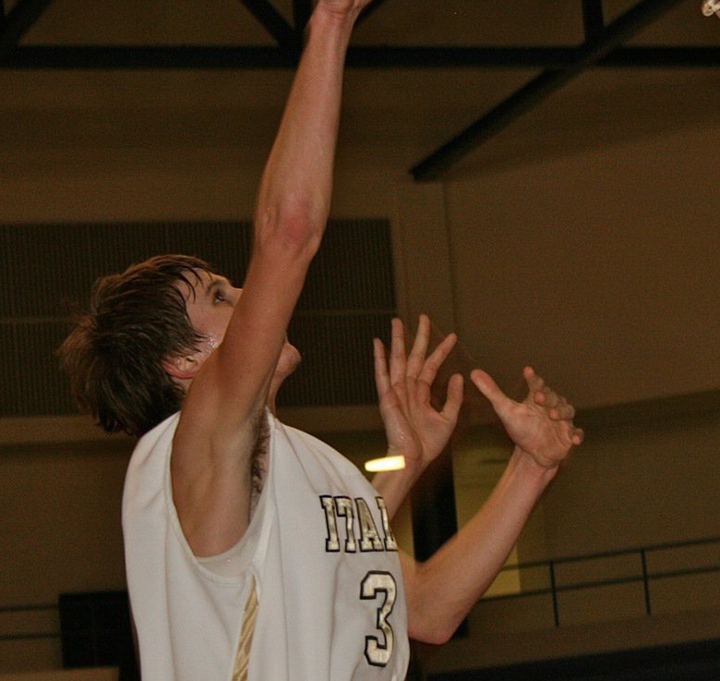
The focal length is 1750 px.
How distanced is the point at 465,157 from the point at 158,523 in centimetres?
1476

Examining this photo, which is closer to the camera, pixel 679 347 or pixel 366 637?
pixel 366 637

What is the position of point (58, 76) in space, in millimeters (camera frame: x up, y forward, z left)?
(2447, 16354, 2790)

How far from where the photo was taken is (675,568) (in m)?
18.3

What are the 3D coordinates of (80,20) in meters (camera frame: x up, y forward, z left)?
(2.92, 16.12, 2.55)

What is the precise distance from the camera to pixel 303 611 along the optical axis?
2809 millimetres

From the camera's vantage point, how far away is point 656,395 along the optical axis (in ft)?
55.0

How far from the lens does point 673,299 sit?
1660cm

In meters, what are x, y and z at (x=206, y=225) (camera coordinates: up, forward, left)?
(1.09, 16.68, 1.46)

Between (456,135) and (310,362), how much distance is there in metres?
2.63

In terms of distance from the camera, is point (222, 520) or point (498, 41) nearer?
point (222, 520)

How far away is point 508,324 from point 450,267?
32.6 inches

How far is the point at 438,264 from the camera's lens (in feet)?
56.7

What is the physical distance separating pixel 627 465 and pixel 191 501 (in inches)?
621

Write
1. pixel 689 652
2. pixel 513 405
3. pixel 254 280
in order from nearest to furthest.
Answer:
1. pixel 254 280
2. pixel 513 405
3. pixel 689 652

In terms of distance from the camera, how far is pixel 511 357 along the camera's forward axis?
55.5 feet

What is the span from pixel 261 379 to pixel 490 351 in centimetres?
1458

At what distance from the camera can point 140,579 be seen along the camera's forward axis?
2.91 meters

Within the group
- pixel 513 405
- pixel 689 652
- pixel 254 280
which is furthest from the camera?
pixel 689 652

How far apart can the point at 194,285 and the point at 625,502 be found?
51.2 feet

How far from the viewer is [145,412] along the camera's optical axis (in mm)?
3022

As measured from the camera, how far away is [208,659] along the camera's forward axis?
283cm

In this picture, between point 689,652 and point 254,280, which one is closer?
point 254,280
